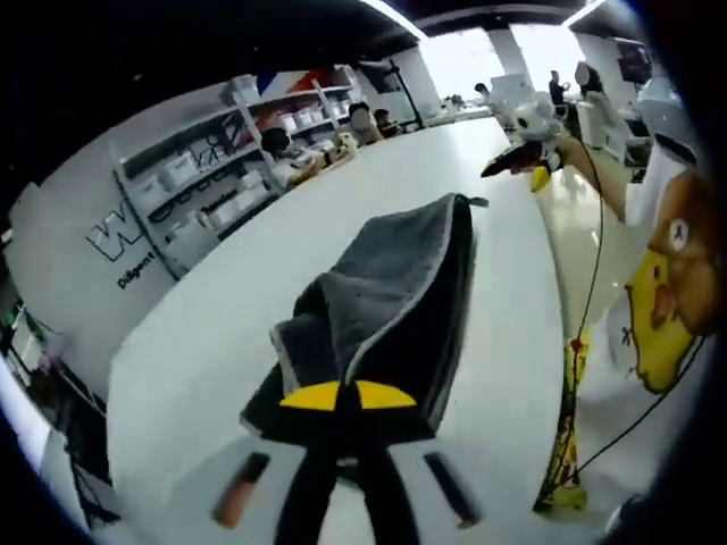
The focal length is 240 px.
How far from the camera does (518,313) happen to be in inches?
7.25

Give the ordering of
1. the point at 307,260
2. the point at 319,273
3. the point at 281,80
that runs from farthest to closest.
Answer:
the point at 281,80 → the point at 307,260 → the point at 319,273

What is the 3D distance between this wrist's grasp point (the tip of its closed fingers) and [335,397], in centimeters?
3.4

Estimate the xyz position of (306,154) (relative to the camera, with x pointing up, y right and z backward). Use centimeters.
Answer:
(88.3, -37.8, -161.9)

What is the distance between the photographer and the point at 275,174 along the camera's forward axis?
1.647 meters

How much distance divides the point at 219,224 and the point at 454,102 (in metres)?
3.569

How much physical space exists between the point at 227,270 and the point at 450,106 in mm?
3580

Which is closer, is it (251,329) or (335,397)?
(335,397)

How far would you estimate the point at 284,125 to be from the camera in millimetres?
2544

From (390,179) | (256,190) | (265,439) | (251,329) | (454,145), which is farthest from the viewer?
(256,190)

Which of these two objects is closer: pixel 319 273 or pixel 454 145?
pixel 319 273

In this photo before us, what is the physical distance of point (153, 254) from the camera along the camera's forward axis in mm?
1842

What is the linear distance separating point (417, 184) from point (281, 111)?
3.710m

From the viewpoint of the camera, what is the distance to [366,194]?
64.8cm

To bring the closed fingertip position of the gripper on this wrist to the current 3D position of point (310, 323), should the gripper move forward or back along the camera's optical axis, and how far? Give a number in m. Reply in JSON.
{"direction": "forward", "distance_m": 0.104}

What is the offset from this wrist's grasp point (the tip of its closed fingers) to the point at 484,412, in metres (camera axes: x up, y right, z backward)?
(-0.052, 0.096, -0.009)

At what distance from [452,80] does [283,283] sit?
6100mm

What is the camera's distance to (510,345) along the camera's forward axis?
6.51 inches

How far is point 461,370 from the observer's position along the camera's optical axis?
0.171m

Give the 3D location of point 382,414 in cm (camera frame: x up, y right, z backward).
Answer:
(-5.4, 1.0, -7.9)

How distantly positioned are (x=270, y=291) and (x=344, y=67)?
5.414 m

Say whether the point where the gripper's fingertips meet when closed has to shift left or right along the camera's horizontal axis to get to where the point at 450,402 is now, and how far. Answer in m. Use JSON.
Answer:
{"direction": "right", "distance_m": 0.075}

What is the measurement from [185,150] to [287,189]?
1.734 metres

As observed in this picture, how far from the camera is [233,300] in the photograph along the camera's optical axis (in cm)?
45.0

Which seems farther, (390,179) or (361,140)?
(361,140)

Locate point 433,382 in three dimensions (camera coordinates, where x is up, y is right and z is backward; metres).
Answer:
(-0.082, 0.057, -0.158)

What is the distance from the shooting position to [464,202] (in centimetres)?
29.8
